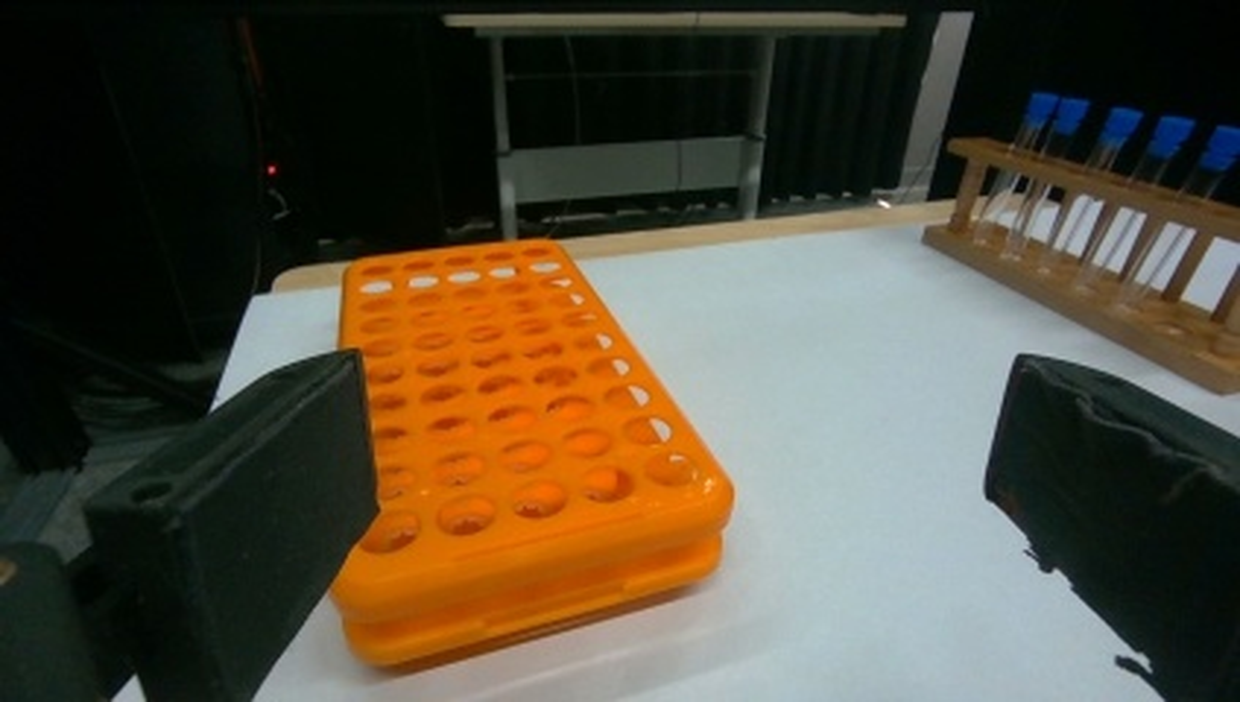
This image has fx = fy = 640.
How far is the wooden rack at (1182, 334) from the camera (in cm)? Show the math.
Physical size ≈ 9.2 cm
Opposite edges: (1078, 321), (1118, 177)
Size in pixels = √((1118 - 1078)² + (321 - 177)²) = 149 px
Depth = focal length × physical size / size in pixels = 640 × 9.2 / 149 = 39.5 cm
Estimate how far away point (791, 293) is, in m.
0.446
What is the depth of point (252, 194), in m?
1.324
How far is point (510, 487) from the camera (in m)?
0.204
